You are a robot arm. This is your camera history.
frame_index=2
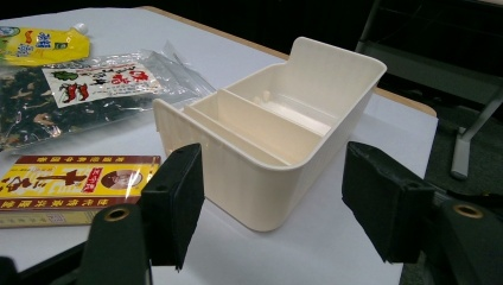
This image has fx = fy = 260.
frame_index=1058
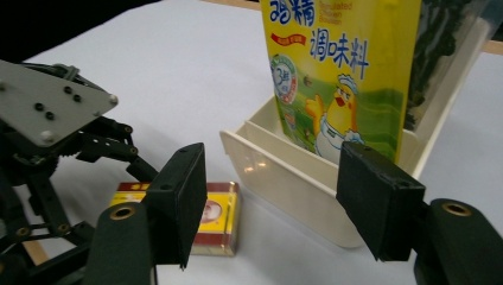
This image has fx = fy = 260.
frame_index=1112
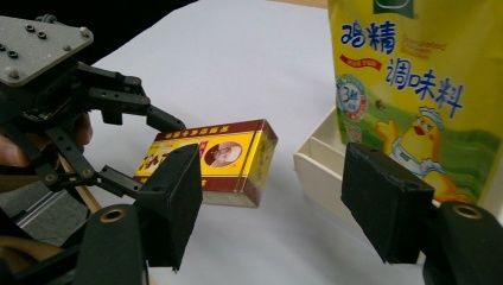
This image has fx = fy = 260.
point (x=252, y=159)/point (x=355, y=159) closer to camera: Point (x=355, y=159)
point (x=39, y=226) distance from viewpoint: 120.0 centimeters
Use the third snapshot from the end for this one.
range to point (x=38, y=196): 19.9 centimeters
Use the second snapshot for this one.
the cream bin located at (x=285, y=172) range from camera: 16.3 centimeters
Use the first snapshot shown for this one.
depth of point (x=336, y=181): 27.7 centimeters
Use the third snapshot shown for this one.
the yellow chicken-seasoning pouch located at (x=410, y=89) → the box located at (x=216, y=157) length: 13.7 centimeters
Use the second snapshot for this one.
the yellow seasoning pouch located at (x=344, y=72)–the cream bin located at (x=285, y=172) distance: 7.1 centimeters
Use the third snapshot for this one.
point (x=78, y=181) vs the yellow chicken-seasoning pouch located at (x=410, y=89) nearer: The yellow chicken-seasoning pouch located at (x=410, y=89)
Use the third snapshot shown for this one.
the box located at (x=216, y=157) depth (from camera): 19.2 centimeters
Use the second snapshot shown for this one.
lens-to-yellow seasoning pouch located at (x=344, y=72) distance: 15.2 centimeters
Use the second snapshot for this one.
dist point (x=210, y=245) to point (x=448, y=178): 22.1 centimeters
